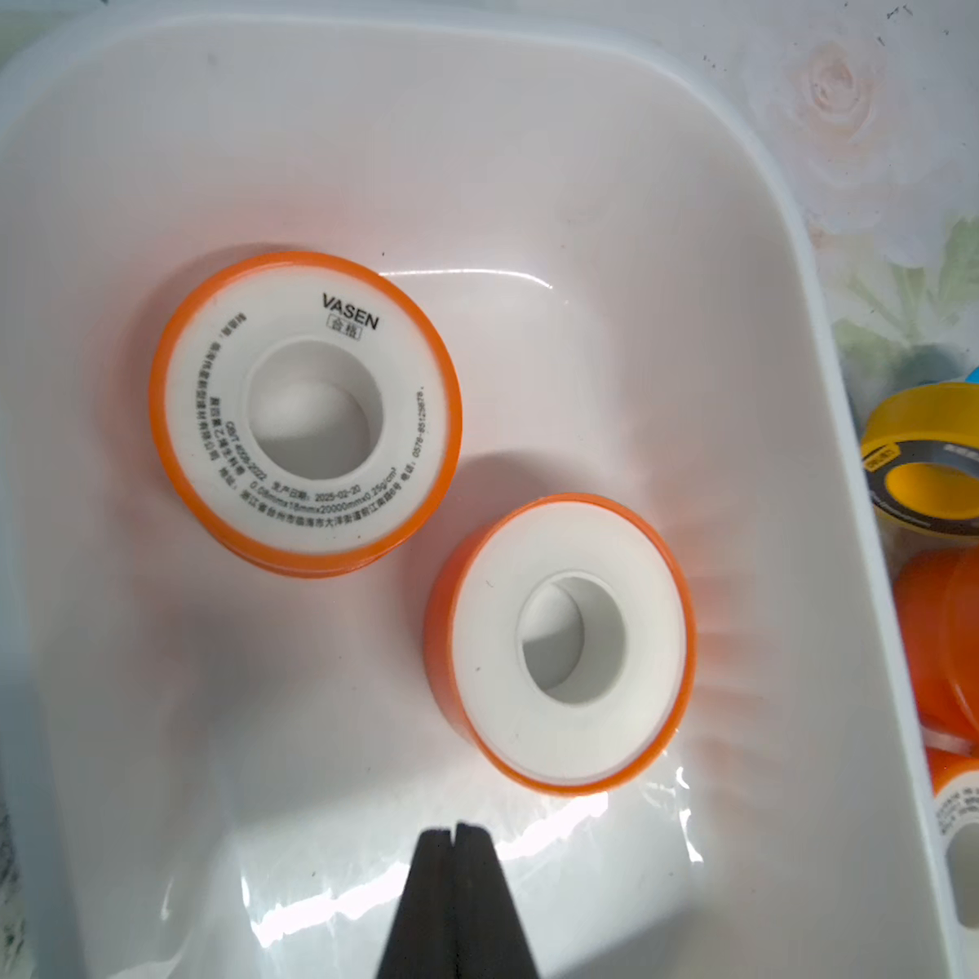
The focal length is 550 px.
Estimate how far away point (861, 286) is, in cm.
22.3
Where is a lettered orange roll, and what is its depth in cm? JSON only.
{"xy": [957, 806], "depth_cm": 18.8}
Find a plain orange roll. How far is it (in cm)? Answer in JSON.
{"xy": [484, 644], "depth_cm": 13.2}
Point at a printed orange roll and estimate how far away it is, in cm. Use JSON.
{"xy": [210, 398], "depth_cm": 11.8}
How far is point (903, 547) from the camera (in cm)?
21.8
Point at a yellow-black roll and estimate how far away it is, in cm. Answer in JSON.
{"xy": [974, 414], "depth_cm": 17.4}
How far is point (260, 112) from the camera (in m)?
0.101
